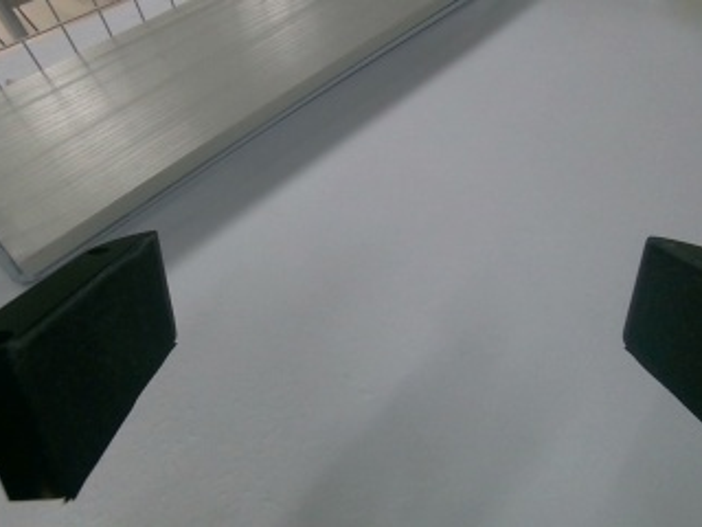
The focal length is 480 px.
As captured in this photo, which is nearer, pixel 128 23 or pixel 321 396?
pixel 321 396

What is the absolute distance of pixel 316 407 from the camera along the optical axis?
6.52 inches

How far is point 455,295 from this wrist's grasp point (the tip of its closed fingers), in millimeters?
83

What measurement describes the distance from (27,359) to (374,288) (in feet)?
0.47

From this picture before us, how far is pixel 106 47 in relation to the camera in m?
0.32

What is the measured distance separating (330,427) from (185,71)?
0.756 ft

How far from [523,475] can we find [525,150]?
158 millimetres

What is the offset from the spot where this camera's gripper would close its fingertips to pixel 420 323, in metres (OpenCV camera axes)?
(0.013, 0.017, 0.071)

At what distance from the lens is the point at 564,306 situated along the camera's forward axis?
182 millimetres

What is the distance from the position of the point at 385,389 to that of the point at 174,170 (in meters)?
0.15

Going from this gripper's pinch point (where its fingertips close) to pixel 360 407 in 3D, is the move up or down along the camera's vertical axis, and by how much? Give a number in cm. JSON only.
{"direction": "down", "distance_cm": 4.3}

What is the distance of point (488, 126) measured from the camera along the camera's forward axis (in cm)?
25.1

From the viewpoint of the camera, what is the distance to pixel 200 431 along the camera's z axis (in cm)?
16.4

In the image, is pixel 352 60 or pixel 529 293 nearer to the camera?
pixel 529 293

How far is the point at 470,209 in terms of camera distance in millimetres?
217

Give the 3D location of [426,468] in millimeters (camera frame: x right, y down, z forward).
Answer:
(24, 65, 150)

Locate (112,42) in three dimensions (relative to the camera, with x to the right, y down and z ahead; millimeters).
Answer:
(-158, -147, 318)

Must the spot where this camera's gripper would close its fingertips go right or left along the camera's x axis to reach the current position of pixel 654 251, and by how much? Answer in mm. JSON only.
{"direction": "right", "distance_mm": 41}

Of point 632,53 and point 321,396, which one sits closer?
point 321,396

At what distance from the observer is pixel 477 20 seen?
31.8cm

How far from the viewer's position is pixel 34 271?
0.21m

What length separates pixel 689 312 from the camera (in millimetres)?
77

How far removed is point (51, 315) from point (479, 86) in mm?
262

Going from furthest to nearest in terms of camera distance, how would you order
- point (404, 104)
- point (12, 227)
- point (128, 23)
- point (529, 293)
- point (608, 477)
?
1. point (128, 23)
2. point (404, 104)
3. point (12, 227)
4. point (529, 293)
5. point (608, 477)

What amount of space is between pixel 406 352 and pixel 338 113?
15.3 centimetres

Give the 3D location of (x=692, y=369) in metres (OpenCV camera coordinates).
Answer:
(0.057, 0.018, 0.078)

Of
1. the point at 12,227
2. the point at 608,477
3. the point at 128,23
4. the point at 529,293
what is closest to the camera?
the point at 608,477
